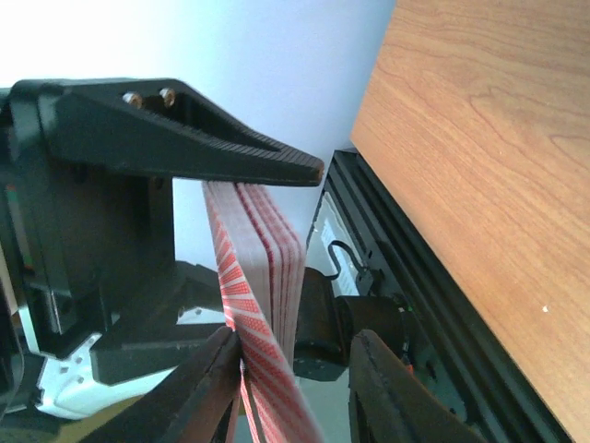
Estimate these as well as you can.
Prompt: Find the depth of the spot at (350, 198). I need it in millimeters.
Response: around 497 mm

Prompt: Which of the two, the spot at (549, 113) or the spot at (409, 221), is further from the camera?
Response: the spot at (409, 221)

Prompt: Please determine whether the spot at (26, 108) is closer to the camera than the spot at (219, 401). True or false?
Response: false

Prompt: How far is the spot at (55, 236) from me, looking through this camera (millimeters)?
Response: around 112 mm

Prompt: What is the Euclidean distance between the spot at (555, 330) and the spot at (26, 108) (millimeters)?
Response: around 261 mm

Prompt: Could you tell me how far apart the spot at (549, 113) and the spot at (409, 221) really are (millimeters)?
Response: around 165 mm

